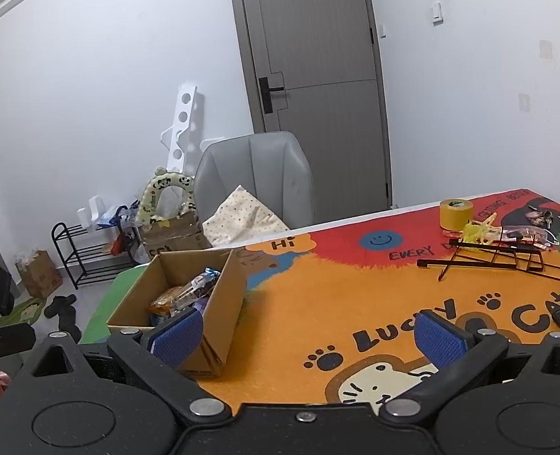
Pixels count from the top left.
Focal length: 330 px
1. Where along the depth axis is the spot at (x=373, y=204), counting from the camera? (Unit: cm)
About 236.3 centimetres.
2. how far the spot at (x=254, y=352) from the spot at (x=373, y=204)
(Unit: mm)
About 2056 millimetres.
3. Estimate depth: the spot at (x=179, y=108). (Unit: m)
About 1.943 metres.
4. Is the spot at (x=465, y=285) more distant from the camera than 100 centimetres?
Nope.
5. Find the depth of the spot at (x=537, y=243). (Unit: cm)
About 54.1 centimetres.
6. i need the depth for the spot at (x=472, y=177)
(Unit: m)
About 1.195 metres.
